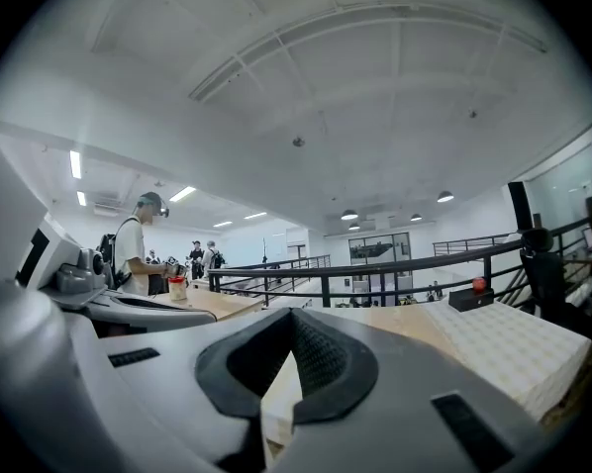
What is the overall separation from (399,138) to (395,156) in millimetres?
685

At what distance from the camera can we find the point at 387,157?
11.453 feet

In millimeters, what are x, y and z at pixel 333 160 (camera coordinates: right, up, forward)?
(967, 1958, 3596)

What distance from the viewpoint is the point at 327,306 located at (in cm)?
121.2

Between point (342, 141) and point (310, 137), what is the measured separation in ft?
2.464

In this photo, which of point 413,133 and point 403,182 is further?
point 403,182

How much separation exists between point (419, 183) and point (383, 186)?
1.477 metres

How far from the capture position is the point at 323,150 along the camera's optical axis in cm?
325.9

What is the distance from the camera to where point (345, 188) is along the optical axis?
4.873 m

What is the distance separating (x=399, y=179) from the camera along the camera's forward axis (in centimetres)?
436.1

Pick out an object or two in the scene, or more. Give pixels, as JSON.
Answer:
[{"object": "person", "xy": [132, 249]}]

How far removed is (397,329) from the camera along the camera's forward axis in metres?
0.571

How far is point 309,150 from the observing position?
10.589 ft

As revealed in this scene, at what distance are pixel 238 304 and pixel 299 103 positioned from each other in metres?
3.099

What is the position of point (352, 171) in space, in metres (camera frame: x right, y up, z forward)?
(1.668, 1.889, 4.050)

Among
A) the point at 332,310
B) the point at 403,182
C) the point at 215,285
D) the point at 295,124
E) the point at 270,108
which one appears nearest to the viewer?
the point at 332,310

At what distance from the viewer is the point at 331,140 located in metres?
2.965

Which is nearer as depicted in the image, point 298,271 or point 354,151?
point 298,271
